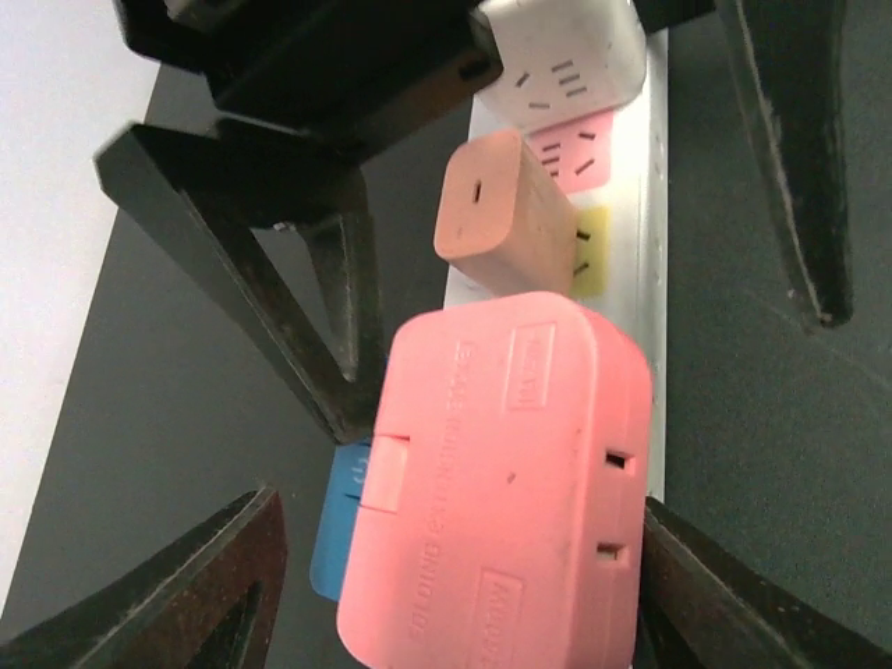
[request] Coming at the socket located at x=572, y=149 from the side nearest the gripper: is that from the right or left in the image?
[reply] Left
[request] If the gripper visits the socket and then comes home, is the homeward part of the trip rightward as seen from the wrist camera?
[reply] No
